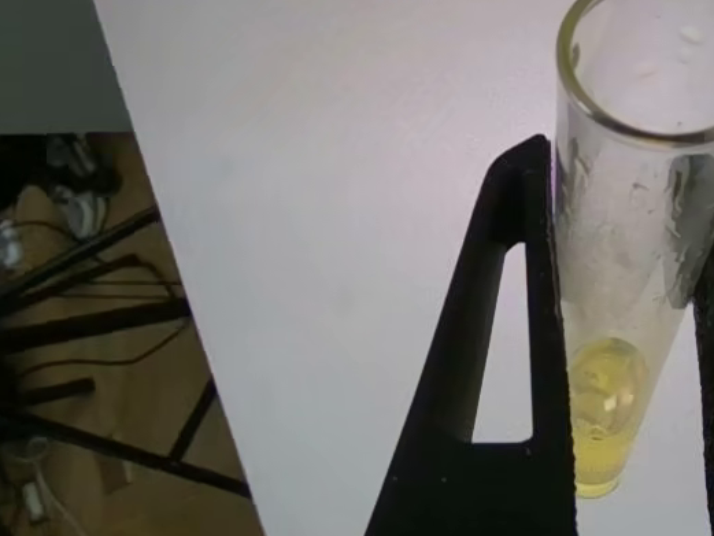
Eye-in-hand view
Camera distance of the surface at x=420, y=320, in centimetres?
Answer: approx. 38.5 centimetres
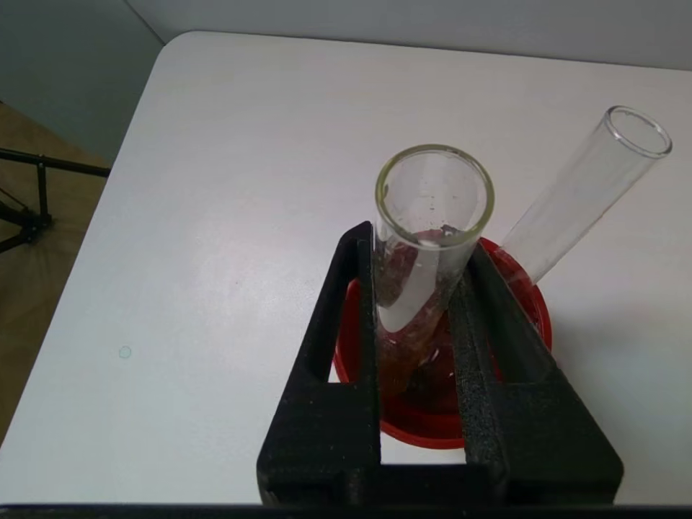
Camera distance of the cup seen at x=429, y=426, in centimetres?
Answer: approx. 16.5 centimetres
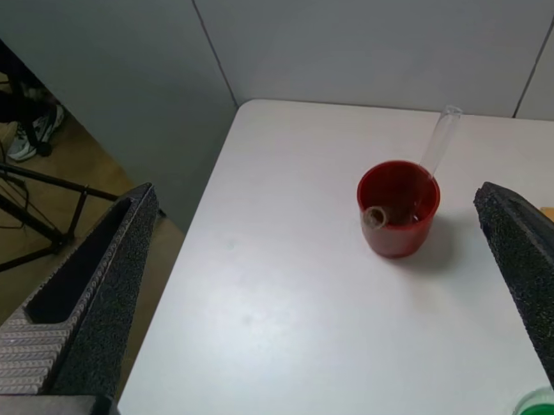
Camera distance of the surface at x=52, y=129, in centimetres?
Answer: approx. 195.0 centimetres
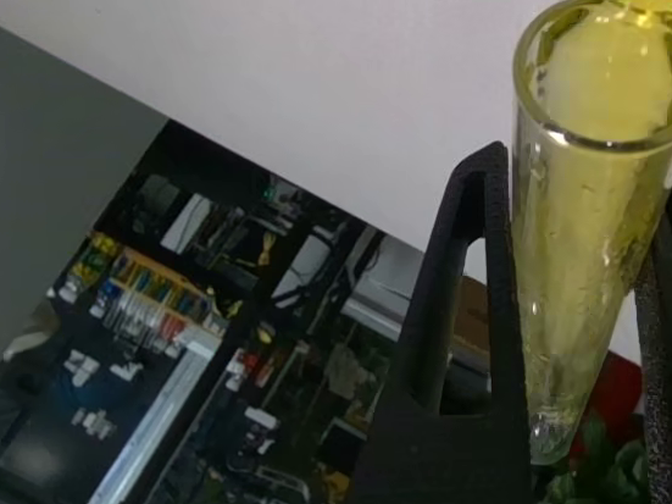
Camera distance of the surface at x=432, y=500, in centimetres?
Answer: approx. 7.6 centimetres
